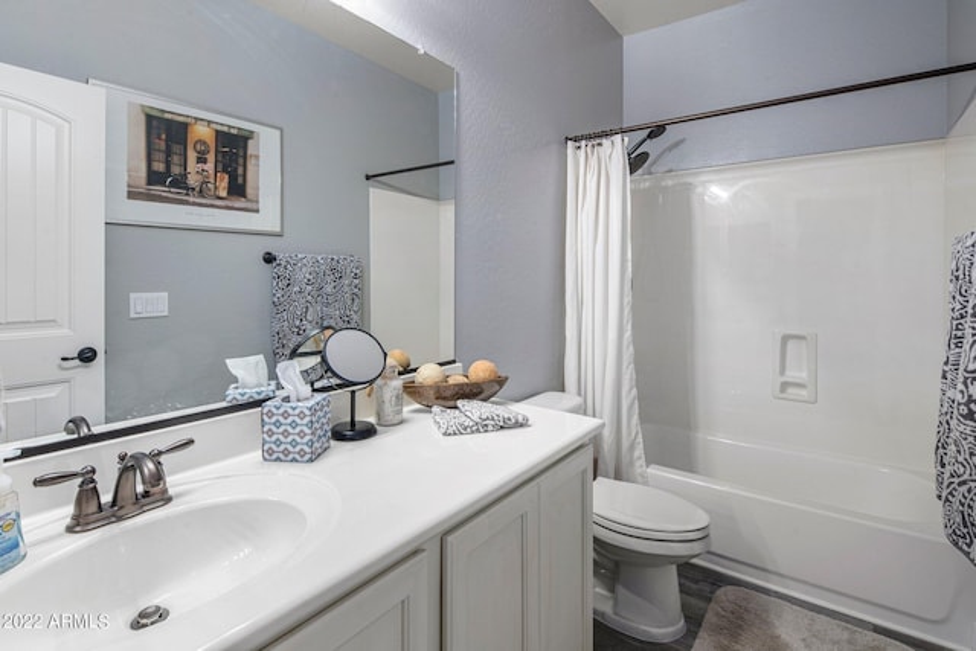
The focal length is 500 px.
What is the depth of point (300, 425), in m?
1.063
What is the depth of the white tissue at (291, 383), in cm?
113.7
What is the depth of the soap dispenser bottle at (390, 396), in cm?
135.2
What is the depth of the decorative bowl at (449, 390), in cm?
147.3
